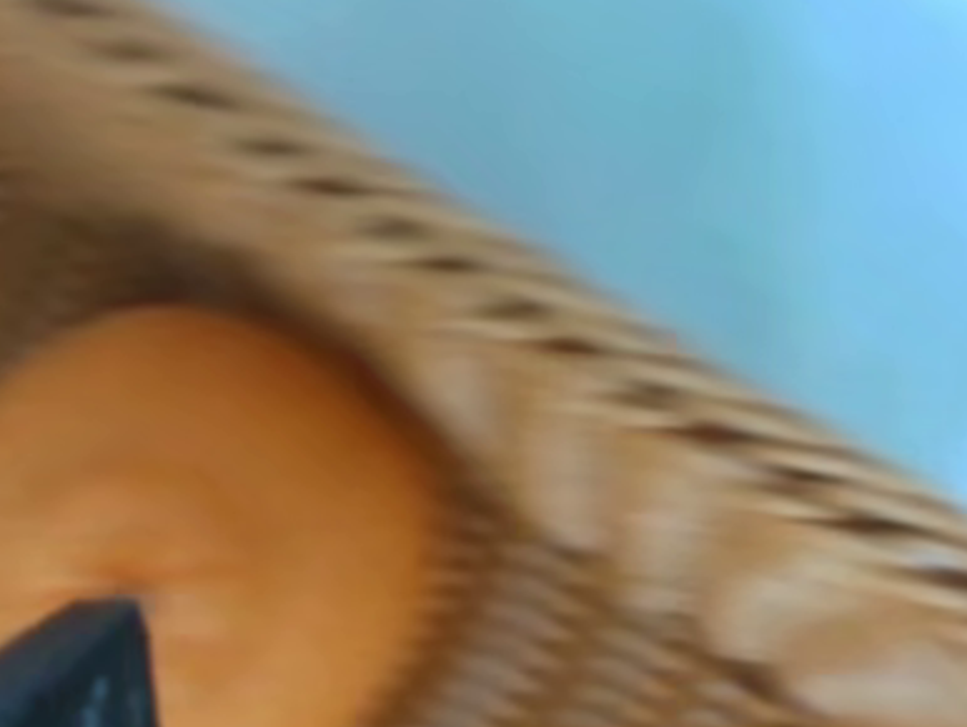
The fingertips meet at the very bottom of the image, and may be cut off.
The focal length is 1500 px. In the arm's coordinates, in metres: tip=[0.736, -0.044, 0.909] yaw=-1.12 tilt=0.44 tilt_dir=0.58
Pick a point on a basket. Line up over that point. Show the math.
Basket: pixel (740, 675)
Going straight down, the gripper lands at: (746, 551)
Gap right in the picture ≈ -0.002 m
Gap up in the picture ≈ -0.029 m
Picture right, in the arm's axes = (cos(yaw), sin(yaw)) = (cos(-1.12), sin(-1.12)) = (0.436, -0.900)
Picture up, in the arm's axes = (-sin(yaw), cos(yaw)) = (0.900, 0.436)
Move = gap right × picture right + gap up × picture up = -0.002 × (0.436, -0.900) + (-0.029) × (0.900, 0.436) = (-0.027, -0.011) m
Target = tip + move = (0.736, -0.044) + (-0.027, -0.011) = (0.709, -0.055) m
Length of the move = √((-0.027)² + (-0.011)²) = 0.029 m
Lined up before moving (within 0.02 m)? 0.029 ≥ 0.02, so no
